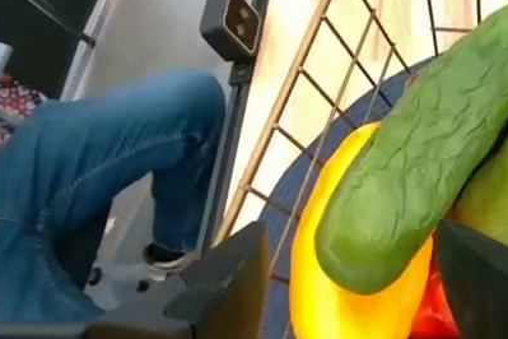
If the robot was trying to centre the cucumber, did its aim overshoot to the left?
yes
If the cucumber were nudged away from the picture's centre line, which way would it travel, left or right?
right
